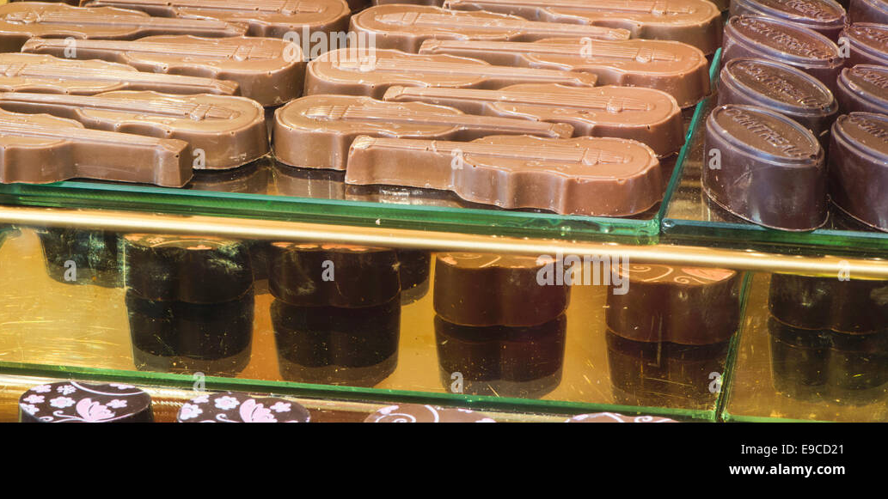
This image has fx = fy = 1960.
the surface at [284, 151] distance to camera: 18.7 in.
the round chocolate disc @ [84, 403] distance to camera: 18.3 in.
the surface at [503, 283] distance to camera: 19.7 in.
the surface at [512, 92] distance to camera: 19.2 in.
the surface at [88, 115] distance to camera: 18.8 in.
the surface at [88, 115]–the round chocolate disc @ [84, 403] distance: 2.7 in.
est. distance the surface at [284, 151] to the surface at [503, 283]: 2.7 in.
